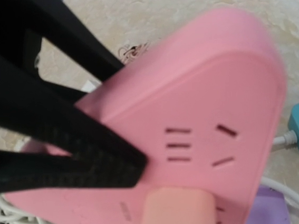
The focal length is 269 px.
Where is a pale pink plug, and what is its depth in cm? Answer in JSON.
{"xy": [178, 221], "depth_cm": 8.4}
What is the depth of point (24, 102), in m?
0.07
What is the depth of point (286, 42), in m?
0.31
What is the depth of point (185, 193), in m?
0.09
